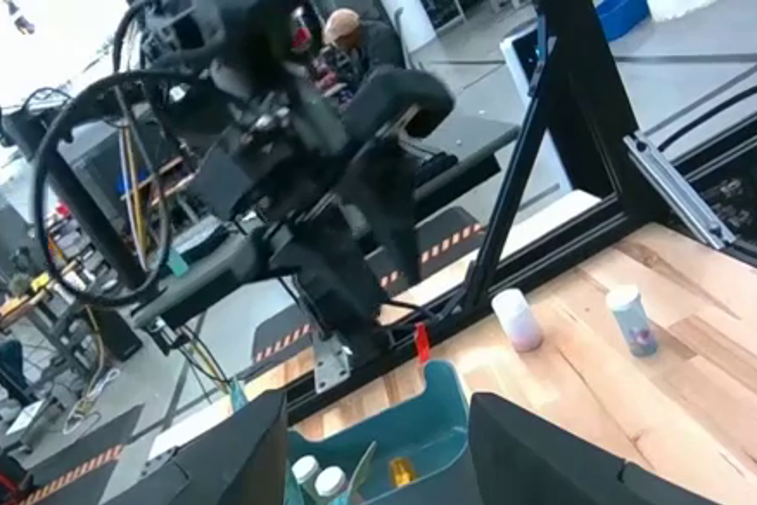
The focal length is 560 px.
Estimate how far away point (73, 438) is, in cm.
356.3
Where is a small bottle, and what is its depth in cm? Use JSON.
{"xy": [510, 305], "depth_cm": 55.9}
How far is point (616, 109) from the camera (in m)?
0.576
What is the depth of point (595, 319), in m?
0.552
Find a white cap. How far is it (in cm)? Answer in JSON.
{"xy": [308, 466], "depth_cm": 51.6}
